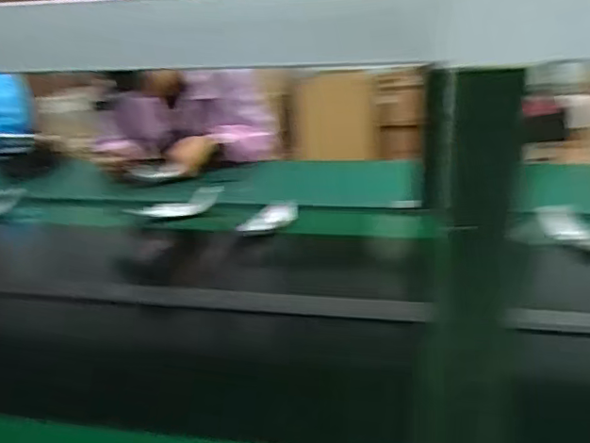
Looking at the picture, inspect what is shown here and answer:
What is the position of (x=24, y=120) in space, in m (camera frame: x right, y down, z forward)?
(-0.965, -0.362, 1.988)

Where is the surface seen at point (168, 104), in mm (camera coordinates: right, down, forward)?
(-359, -332, 1575)

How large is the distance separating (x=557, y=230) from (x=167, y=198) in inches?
34.77

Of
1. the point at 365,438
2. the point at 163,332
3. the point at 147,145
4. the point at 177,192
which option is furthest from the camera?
the point at 147,145

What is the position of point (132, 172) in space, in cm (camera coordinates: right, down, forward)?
(-39.5, -12.0, 135.1)

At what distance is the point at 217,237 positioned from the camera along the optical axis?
1426 mm

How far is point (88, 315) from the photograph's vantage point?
104.8 centimetres

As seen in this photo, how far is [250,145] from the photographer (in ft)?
5.42

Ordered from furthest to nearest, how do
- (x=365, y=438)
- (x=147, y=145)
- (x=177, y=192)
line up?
(x=147, y=145) → (x=177, y=192) → (x=365, y=438)

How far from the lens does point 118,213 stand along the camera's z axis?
129.0cm

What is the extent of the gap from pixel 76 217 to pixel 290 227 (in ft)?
2.05

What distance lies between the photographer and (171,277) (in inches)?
59.85

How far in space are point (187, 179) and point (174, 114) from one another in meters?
0.23

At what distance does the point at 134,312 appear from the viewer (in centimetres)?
117.7

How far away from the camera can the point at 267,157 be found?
5.563ft

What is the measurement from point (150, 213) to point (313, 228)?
374 mm

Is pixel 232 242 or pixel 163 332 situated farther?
pixel 232 242

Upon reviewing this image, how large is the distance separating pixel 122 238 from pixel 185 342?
0.33m

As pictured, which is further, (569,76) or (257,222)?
(569,76)

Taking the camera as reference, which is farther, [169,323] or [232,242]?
[232,242]

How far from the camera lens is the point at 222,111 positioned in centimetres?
170.3

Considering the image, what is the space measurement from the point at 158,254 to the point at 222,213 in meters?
0.23

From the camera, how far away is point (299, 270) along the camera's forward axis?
1.60 metres
